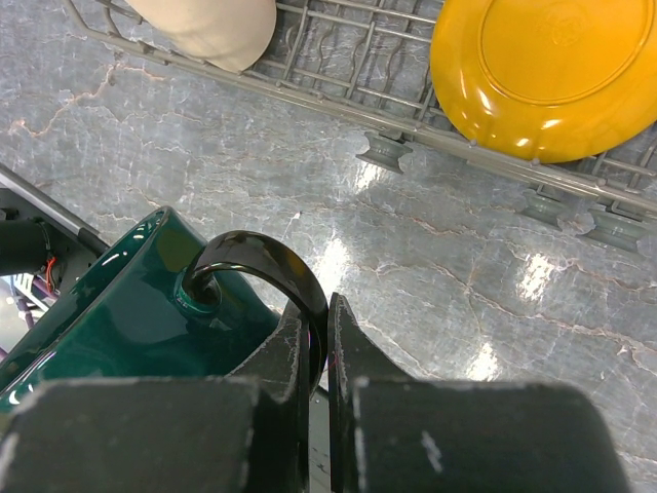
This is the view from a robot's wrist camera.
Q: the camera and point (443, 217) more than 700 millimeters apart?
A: No
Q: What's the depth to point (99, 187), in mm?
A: About 442 millimeters
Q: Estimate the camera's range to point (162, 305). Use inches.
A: About 4.6 inches
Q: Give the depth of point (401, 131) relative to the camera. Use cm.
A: About 21.9 centimeters
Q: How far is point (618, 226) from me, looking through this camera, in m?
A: About 0.177 meters
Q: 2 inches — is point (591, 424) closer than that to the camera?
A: Yes
